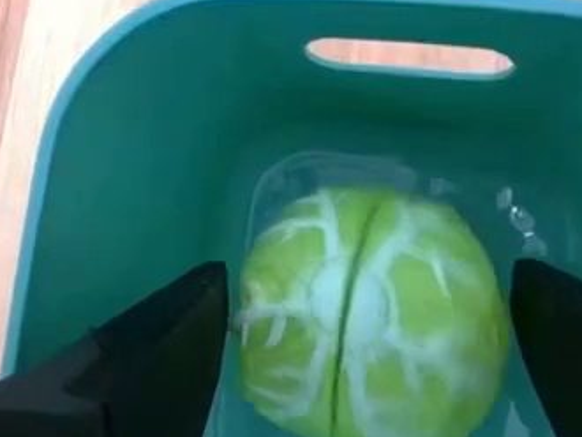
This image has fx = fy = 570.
gripper tip distance to the round light-green produce:
2.0 cm
